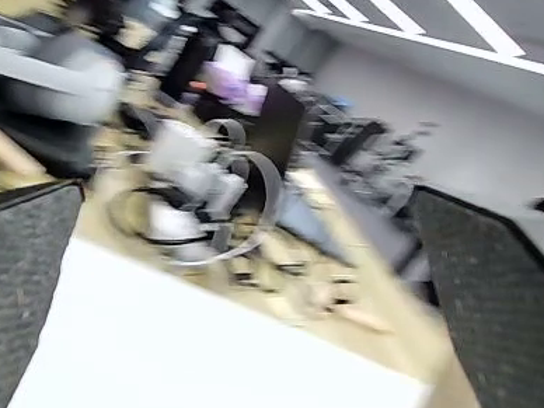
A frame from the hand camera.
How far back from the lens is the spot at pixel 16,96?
48.5 centimetres
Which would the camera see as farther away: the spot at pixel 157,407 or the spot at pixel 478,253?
the spot at pixel 157,407
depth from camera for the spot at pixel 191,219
56.7 centimetres
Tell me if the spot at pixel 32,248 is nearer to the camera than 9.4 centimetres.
yes
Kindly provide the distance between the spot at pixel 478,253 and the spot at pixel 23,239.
7.9 centimetres
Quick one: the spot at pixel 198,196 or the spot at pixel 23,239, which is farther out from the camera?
the spot at pixel 198,196
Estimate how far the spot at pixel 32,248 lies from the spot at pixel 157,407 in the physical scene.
30.0 centimetres
